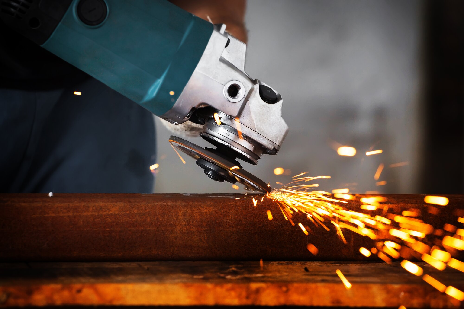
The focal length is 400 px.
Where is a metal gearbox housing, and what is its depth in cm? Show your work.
Pixel: (231, 102)
Endpoints: (203, 52), (260, 156)
Apparent size = √((260 - 203)² + (156 - 52)²) = 119 px
Physical size ≈ 10.9 cm
Depth = focal length · physical size / apparent size = 400 · 10.9 / 119 = 36.6 cm
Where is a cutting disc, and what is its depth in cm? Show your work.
Pixel: (221, 164)
Endpoints: (169, 138), (269, 190)
Apparent size = √((269 - 169)² + (190 - 138)²) = 113 px
Physical size ≈ 10.4 cm
Depth = focal length · physical size / apparent size = 400 · 10.4 / 113 = 36.8 cm
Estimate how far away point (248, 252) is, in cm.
41.1
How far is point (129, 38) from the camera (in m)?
0.35
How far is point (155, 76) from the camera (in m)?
0.36
